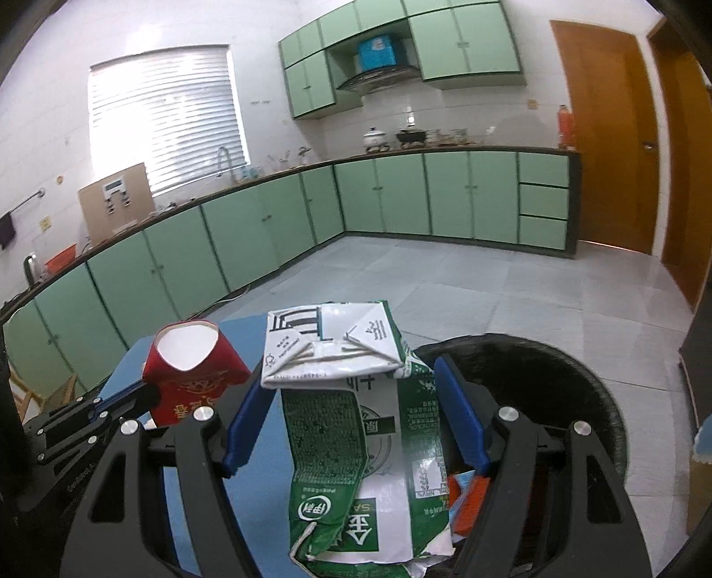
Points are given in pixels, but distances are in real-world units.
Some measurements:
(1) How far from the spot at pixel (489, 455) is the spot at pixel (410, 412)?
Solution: My estimate is 5.5 centimeters.
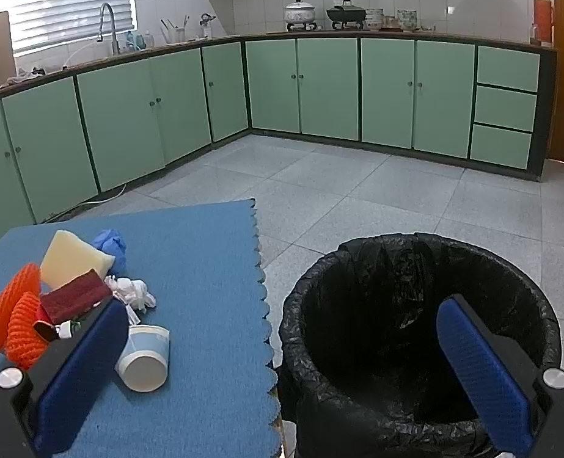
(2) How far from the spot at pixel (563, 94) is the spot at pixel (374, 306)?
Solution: My estimate is 234.4 centimeters.
